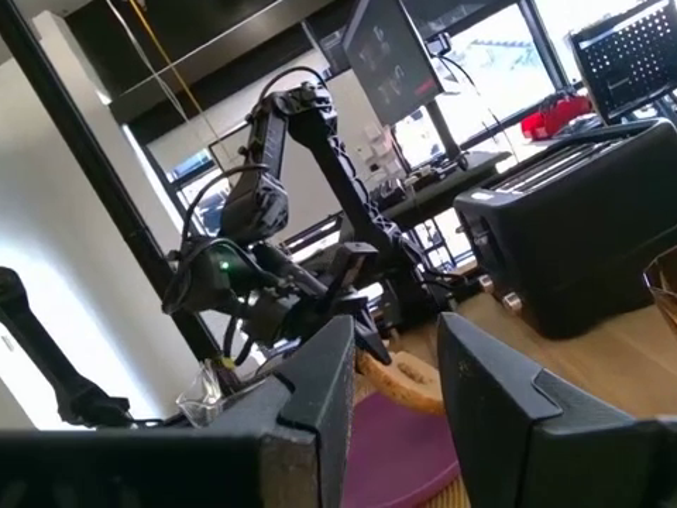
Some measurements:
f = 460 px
Of the two, pixel (141, 363) and pixel (595, 98), which is closest to the camera? Answer: pixel (595, 98)
Can you tell how far pixel (528, 103) is from the camera in inches? Answer: 137.7 in
Out of pixel (457, 364) and pixel (512, 205), which is closer in? Answer: pixel (457, 364)
